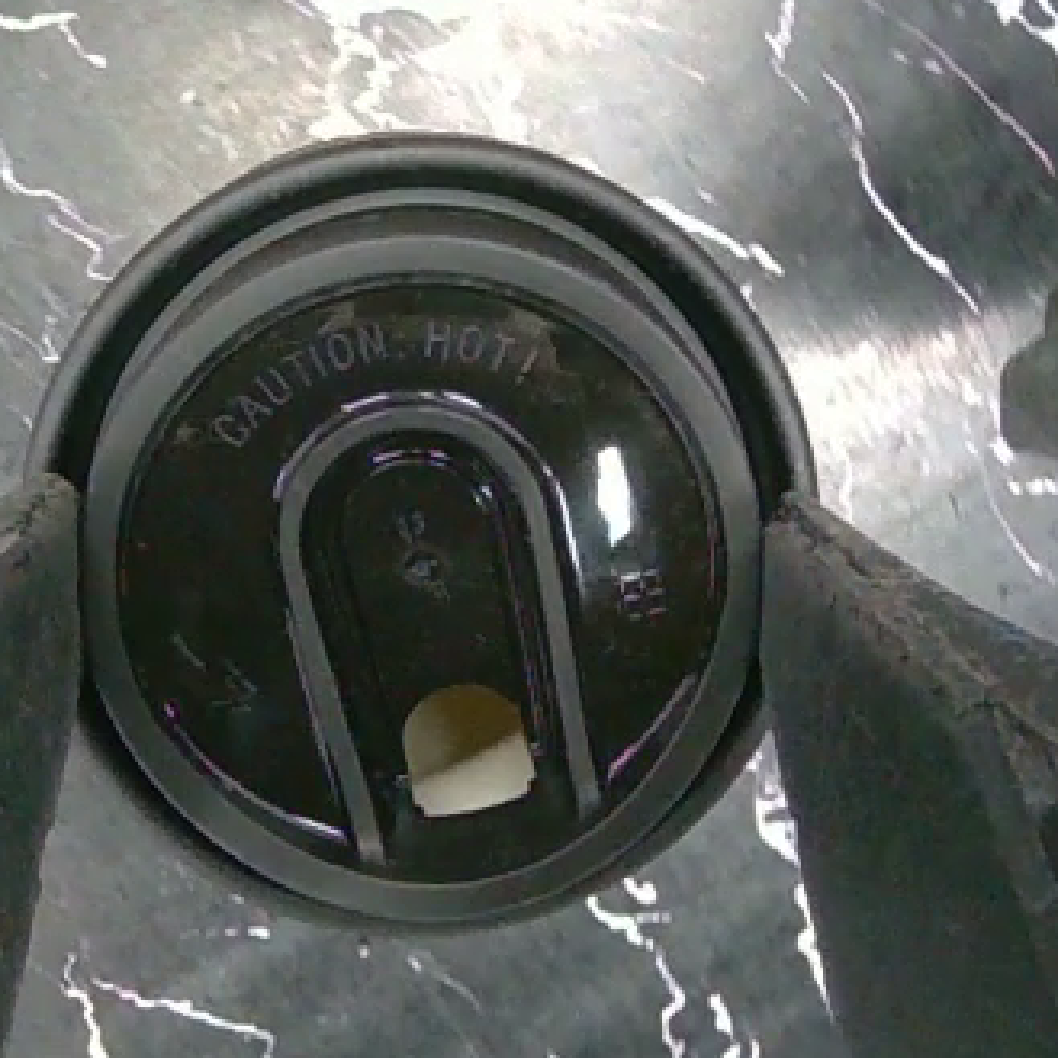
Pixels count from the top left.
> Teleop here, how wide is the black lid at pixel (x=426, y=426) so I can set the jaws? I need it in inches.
3 inches
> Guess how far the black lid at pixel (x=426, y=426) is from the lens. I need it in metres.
0.14 metres
